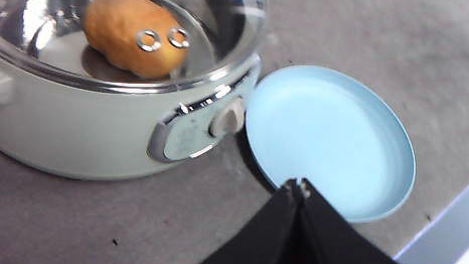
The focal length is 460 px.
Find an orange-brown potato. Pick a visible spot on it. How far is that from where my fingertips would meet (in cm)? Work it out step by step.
Where the fingertips would meet: pixel (297, 193), depth ≈ 13.3 cm
Orange-brown potato: pixel (134, 35), depth ≈ 37.3 cm
Ahead = object depth − fingertip depth = 37.3 − 13.3 = 24.0 cm
Right of the fingertips ≈ -13.3 cm
Down from the fingertips ≈ -8.0 cm
Distance = √(ahead² + right² + down²) = √(24.0² + (-13.3)² + (-8.0)²) = 28.6 cm
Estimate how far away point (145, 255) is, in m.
0.368
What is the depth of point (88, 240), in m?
0.360
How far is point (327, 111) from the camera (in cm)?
53.5
